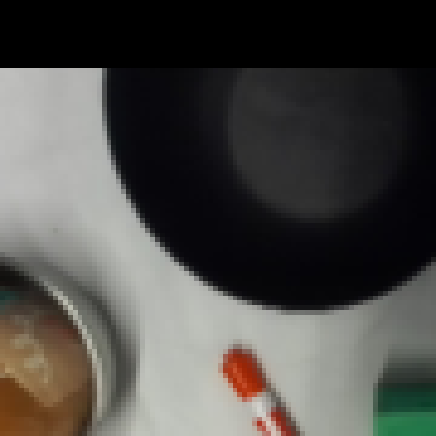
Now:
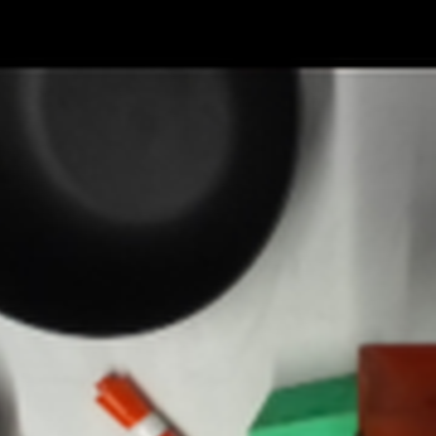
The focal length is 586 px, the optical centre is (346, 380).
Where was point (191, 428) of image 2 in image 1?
[295, 410]
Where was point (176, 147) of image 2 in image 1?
[346, 163]
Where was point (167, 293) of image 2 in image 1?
[330, 283]
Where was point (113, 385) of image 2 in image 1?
[239, 358]
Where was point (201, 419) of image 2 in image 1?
[307, 402]
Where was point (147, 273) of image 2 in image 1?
[306, 264]
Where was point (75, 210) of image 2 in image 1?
[244, 200]
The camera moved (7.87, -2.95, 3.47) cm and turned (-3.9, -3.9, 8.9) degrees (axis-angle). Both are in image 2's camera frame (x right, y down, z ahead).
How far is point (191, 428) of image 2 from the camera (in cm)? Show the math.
Same point in image 1: (295, 410)
Lens distortion: small
Corrected for the turn = (295, 410) rotated by (3.9, 3.9, -8.9) degrees = (337, 375)
Shift in x = 337 - 191 = 146 px
Pixels from centre = 337 - 346 = -9 px
Depth = (focal length · move right - pixels from centre · move ahead) / shift = (586 · 7.87 - (-9) · 3.47) / 146 = (4611.82 - (-31.23)) / 146 = 4643.05 / 146 = 31.8 cm
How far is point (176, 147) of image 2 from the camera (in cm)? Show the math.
Same point in image 1: (346, 163)
Lens distortion: small
Corrected for the turn = (346, 163) rotated by (3.9, 3.9, -8.9) degrees = (349, 116)
Shift in x = 349 - 176 = 173 px
Pixels from centre = 349 - 346 = 3 px
Depth = (focal length · move right - pixels from centre · move ahead) / shift = (586 · 7.87 - 3 · 3.47) / 173 = (4611.82 - 10.41) / 173 = 4601.41 / 173 = 26.6 cm
